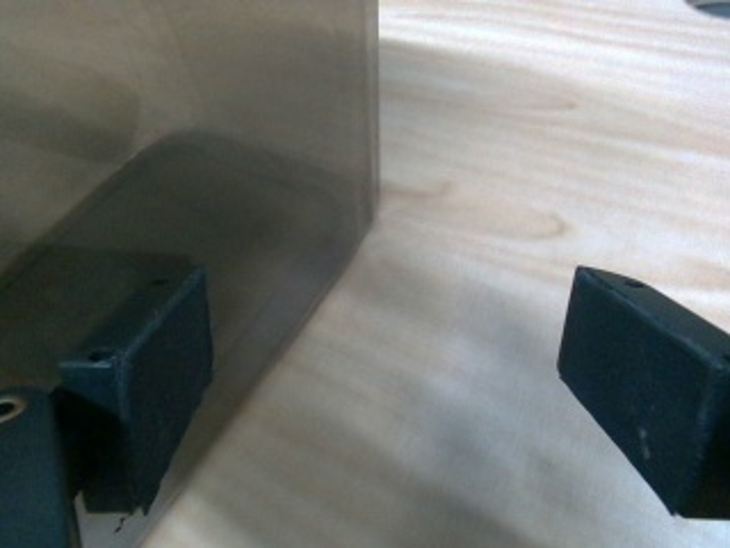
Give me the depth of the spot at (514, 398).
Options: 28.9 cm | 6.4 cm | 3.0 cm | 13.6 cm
13.6 cm
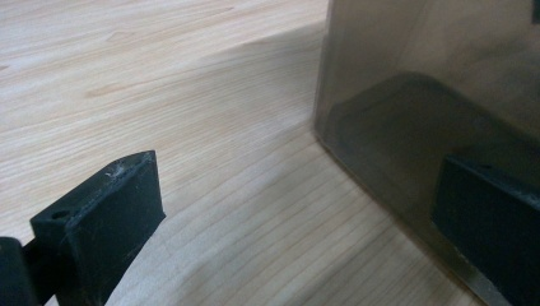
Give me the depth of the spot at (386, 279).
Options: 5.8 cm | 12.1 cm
12.1 cm
